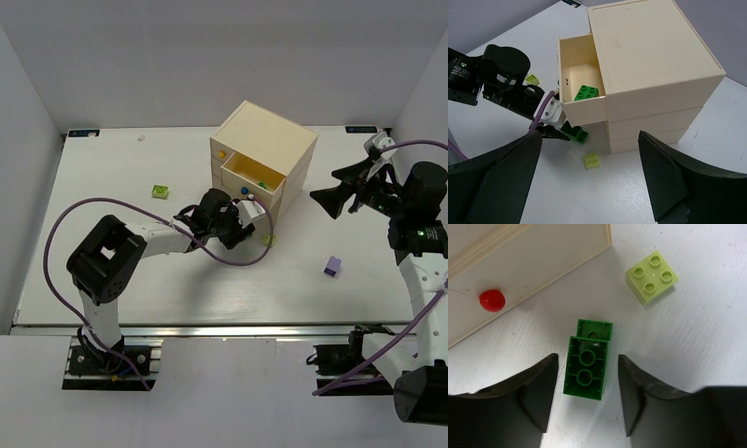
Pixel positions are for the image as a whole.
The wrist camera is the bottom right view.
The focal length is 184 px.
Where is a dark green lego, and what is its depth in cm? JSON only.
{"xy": [587, 366], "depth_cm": 15.0}
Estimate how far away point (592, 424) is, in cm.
17.6
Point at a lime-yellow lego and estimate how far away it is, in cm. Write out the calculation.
Location: (652, 276)
Edge pixels: (639, 261), (661, 293)
Span in the image = √((661 - 639)² + (293 - 261)²) = 39 px
True span ≈ 3.2 cm
Distance from the camera = focal length × true span / span in the image = 184 × 3.2 / 39 = 15.1 cm
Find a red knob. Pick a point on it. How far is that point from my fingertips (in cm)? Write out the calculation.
Where the fingertips would meet: pixel (587, 358), depth ≈ 14.9 cm
Red knob: pixel (492, 300), depth ≈ 14.7 cm
Ahead = object depth - fingertip depth = 14.7 - 14.9 = -0.2 cm
Right of the fingertips ≈ -7.7 cm
Down from the fingertips ≈ -4.7 cm
Total distance = √(ahead² + right² + down²) = √((-0.2)² + (-7.7)² + (-4.7)²) = 9.0 cm
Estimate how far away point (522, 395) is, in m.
0.079
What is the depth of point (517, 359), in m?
0.190
